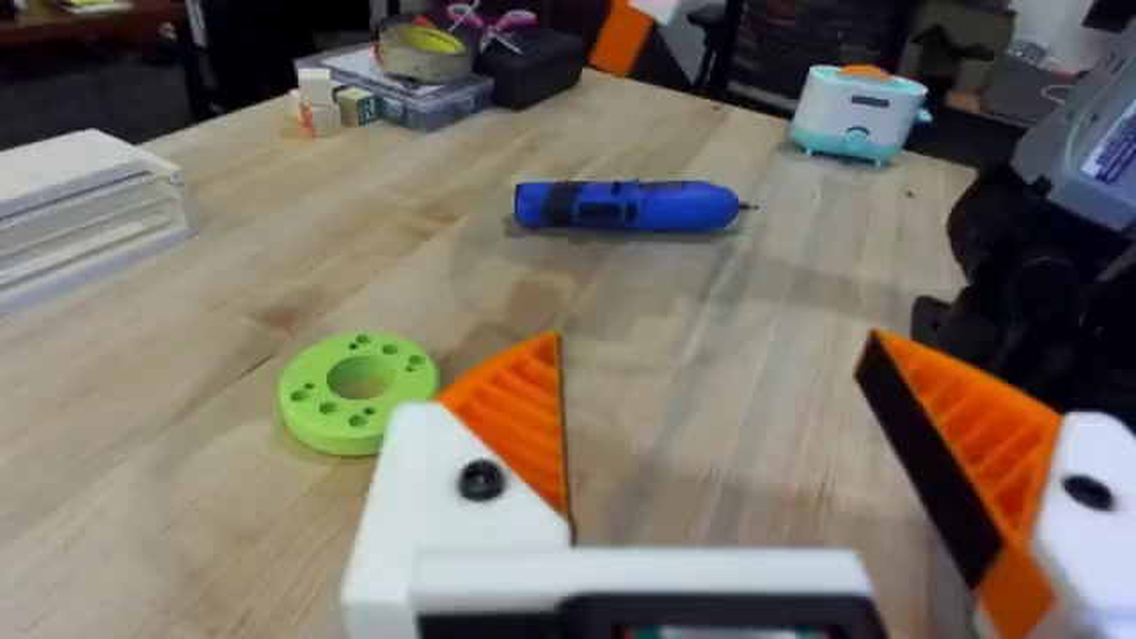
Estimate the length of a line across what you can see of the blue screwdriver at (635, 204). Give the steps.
Actual size: about 4.1 cm
Endpoints: (635, 181), (635, 229)
Size in the image = 229 - 181 = 48 px
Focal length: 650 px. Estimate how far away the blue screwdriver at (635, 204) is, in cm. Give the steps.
Depth = focal length * actual size / size in the image = 650 * 4.1 / 48 = 55.5 cm
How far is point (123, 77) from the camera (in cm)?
294.6
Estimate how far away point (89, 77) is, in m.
2.90
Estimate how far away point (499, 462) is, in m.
0.14
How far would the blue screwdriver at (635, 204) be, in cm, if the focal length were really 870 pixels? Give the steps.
Depth = focal length * actual size / size in the image = 870 * 4.1 / 48 = 74.3 cm
